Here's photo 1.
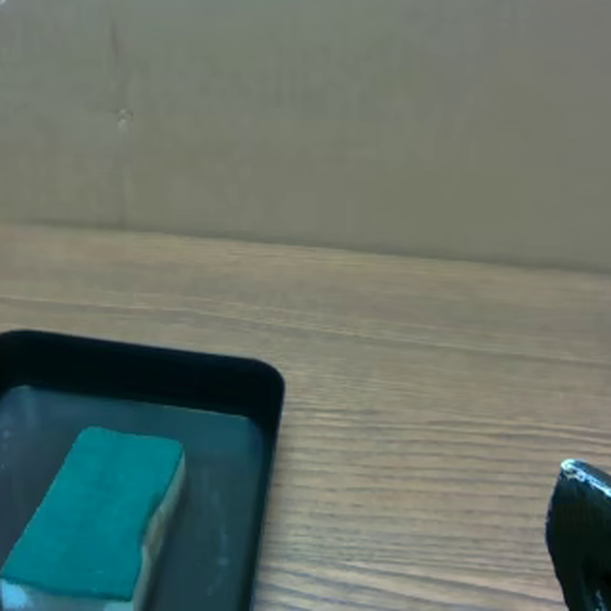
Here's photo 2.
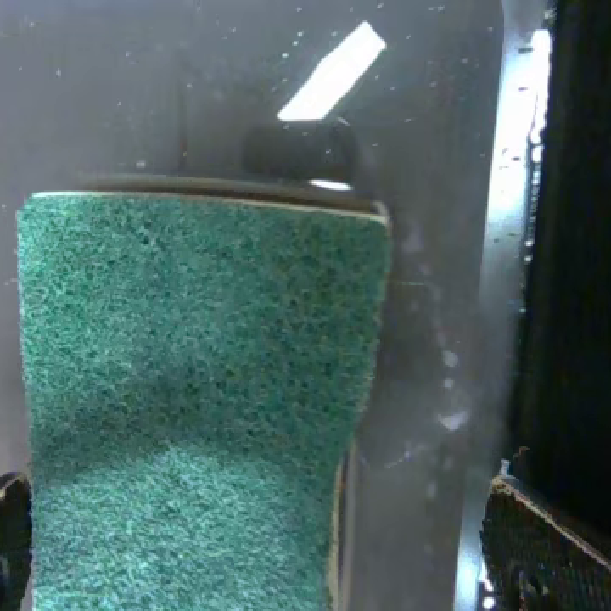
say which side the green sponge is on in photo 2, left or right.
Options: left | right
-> left
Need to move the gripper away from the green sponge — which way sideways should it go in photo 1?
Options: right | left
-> right
